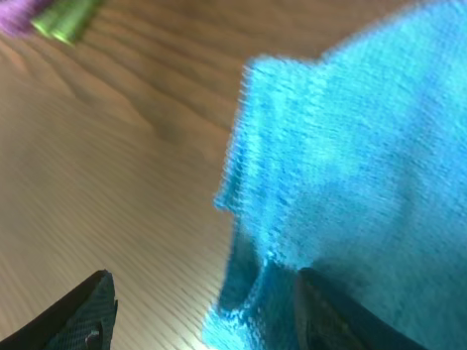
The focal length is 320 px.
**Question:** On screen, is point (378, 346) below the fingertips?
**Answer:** yes

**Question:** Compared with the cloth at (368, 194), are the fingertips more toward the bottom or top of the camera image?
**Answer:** bottom

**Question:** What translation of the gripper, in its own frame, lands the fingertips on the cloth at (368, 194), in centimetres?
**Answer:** right by 6, up by 1 and forward by 4

